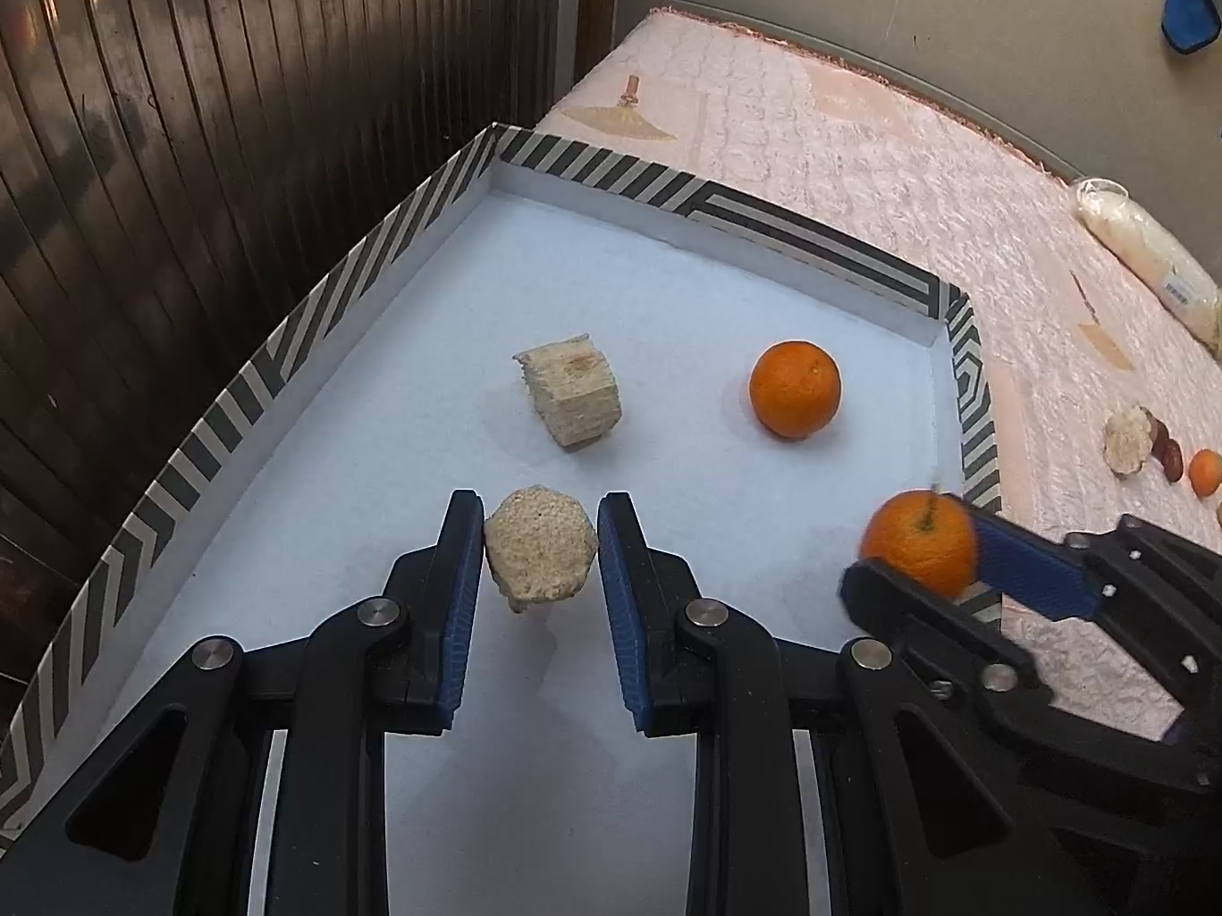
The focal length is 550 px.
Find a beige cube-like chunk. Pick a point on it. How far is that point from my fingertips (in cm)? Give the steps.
Where the fingertips would meet: pixel (535, 523), depth ≈ 13.1 cm
Beige cube-like chunk: pixel (571, 382), depth ≈ 15.1 cm
Ahead = object depth - fingertip depth = 15.1 - 13.1 = 2.0 cm
Right of the fingertips ≈ 1.0 cm
Down from the fingertips ≈ -3.4 cm
Straight-line distance = √(ahead² + right² + down²) = √(2.0² + 1.0² + (-3.4)²) = 4.1 cm
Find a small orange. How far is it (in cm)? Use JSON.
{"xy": [795, 387], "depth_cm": 15.9}
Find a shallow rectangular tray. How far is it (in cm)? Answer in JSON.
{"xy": [536, 827], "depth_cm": 10.3}
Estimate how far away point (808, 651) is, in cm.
7.1
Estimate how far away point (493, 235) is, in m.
0.229
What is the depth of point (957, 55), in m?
0.475
